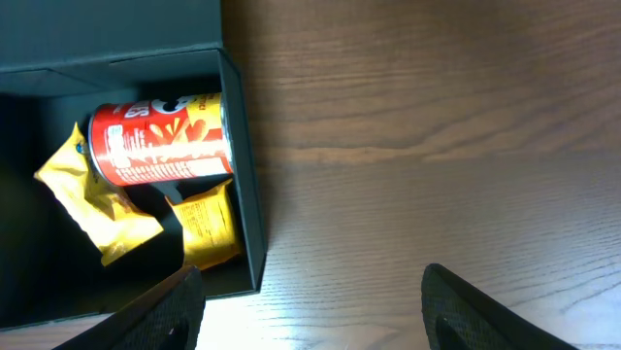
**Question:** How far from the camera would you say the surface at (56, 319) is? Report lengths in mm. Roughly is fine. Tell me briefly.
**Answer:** Around 229 millimetres.

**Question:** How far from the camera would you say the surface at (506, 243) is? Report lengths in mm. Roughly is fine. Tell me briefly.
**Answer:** Around 331 millimetres.

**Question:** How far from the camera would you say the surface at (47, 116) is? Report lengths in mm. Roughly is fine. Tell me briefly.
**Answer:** Around 287 millimetres.

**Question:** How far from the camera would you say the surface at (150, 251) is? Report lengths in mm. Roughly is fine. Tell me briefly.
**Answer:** Around 305 millimetres.

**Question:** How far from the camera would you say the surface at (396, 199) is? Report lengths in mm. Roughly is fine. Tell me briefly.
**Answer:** Around 318 millimetres.

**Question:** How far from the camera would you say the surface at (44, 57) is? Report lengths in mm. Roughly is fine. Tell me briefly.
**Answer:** Around 214 millimetres.

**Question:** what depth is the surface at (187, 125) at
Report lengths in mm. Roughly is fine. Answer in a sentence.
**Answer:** Its depth is about 230 millimetres.

